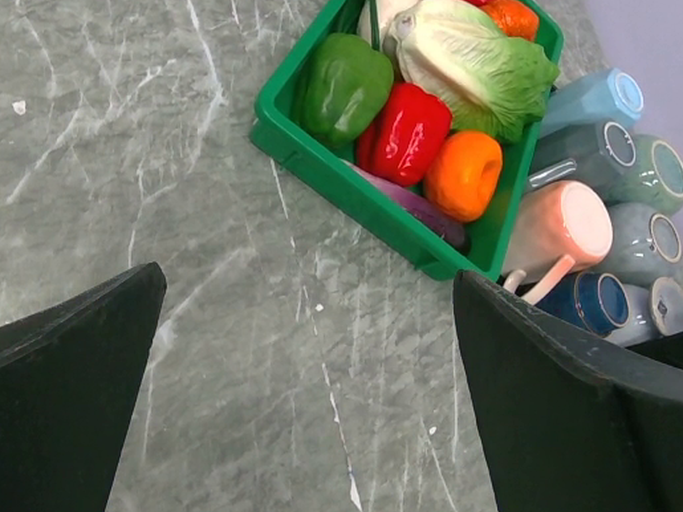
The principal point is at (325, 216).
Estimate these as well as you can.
With axes x right, y down, z forward, give the vector in m that goes from the camera to the blue cup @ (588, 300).
(0.237, 0.075, 0.466)
Using camera axes x right, y down, z forward, what displacement in m would take the gripper's fingertips to the mug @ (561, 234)?
(0.215, -0.003, 0.309)
